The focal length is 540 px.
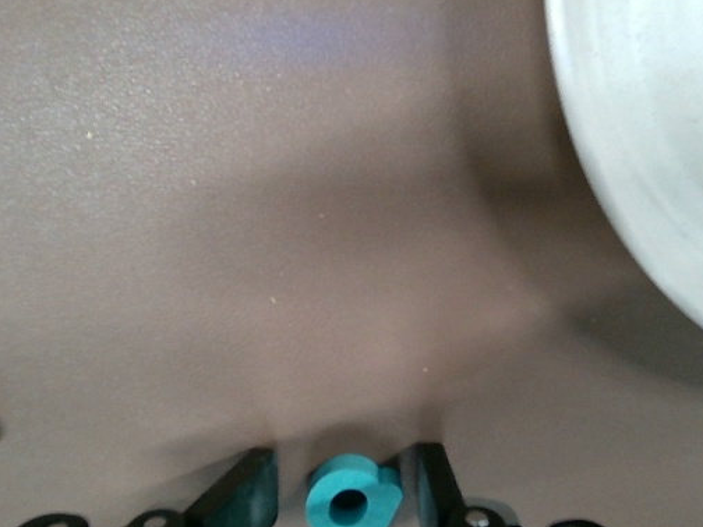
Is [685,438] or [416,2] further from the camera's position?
[685,438]

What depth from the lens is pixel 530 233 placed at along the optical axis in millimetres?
136

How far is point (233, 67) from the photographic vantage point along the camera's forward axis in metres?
0.130

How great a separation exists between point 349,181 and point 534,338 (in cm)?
6.4

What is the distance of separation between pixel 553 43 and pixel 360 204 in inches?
2.23

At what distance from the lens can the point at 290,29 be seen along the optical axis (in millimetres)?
128

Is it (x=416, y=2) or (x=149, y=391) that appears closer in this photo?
(x=416, y=2)

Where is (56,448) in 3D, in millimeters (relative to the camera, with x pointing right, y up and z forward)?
(-80, -51, 150)

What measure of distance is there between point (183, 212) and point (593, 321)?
11.0 centimetres

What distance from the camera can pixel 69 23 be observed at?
12.8 centimetres

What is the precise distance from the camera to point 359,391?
0.146 meters

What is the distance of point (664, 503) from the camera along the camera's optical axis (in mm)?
153

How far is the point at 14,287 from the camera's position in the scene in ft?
0.461

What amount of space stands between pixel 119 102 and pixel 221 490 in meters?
0.096

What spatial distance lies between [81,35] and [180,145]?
32mm

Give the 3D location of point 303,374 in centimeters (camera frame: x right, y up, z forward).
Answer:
(-1.3, -3.0, 14.5)

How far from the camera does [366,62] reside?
12.9 centimetres

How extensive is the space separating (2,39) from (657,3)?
5.93 inches

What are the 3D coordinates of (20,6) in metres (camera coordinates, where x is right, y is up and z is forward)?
(-0.075, 0.058, 0.128)

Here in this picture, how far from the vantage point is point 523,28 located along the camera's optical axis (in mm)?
127
